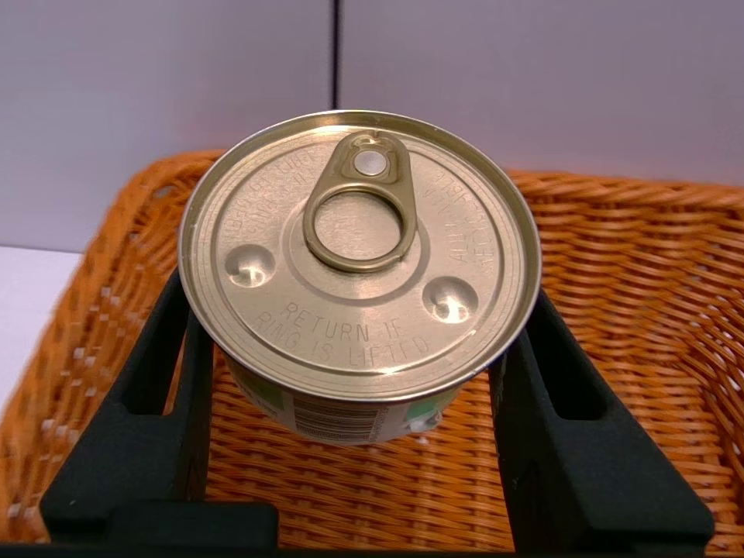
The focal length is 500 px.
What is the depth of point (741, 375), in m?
0.214
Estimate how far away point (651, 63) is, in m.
0.175
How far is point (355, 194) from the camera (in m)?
0.102
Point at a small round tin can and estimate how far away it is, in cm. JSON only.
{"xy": [359, 242], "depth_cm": 9.6}
